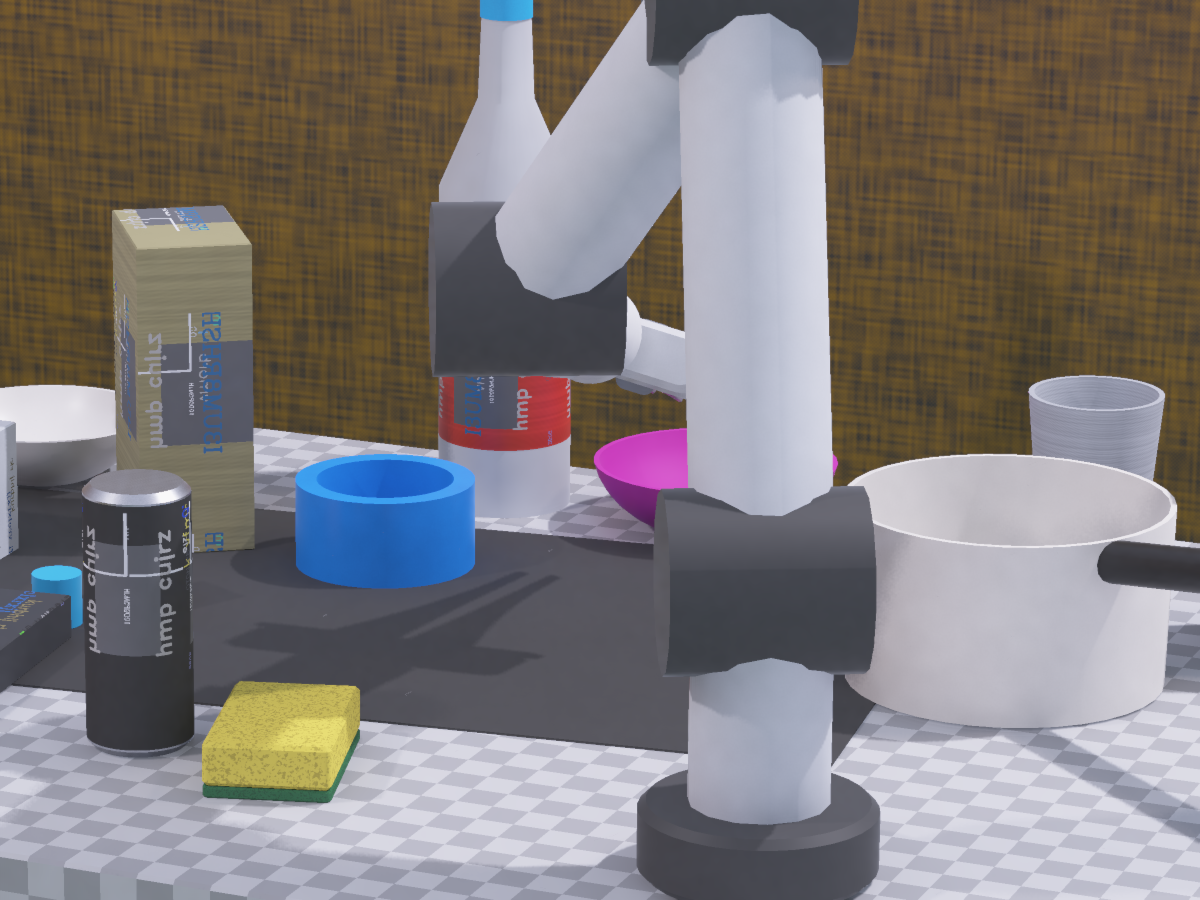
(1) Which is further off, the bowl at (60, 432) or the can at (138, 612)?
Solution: bowl
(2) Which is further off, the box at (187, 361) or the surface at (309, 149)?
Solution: surface at (309, 149)
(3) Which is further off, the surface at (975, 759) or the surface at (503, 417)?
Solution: surface at (503, 417)
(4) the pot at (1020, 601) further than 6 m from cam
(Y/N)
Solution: N
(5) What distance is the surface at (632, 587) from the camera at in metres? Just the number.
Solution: 2.64
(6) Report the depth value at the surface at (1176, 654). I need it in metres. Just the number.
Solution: 2.54
